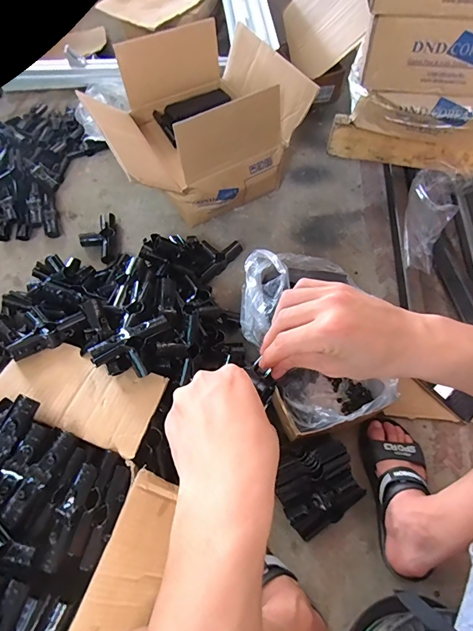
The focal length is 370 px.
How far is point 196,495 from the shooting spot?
0.730ft

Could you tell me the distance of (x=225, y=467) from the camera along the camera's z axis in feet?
0.739

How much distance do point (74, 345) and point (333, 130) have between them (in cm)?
81.1

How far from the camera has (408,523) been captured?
1.830 feet

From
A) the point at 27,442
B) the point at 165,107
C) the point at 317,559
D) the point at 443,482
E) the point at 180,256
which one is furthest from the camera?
the point at 165,107

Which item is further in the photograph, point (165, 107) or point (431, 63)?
point (165, 107)

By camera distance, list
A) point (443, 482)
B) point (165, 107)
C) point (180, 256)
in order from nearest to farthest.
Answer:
1. point (443, 482)
2. point (180, 256)
3. point (165, 107)

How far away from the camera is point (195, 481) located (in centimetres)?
22.9

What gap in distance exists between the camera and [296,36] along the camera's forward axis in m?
1.243

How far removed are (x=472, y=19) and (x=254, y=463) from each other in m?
0.853

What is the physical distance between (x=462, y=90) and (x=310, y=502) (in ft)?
2.823

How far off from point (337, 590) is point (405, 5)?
101.0cm

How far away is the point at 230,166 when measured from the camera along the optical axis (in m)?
0.866

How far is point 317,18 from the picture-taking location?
3.726 ft

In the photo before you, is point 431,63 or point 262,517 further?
point 431,63

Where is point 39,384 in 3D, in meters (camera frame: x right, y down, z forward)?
(-0.320, 0.112, 0.601)

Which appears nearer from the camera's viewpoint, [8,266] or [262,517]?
[262,517]

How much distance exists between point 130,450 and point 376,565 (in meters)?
0.449

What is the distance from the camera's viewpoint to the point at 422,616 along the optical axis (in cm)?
43.8

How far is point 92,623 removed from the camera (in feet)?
1.565

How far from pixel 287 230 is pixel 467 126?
17.39 inches

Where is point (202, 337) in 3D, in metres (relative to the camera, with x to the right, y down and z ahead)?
(-0.059, 0.039, 0.650)

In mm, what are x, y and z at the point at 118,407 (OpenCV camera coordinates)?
(-187, 146, 587)
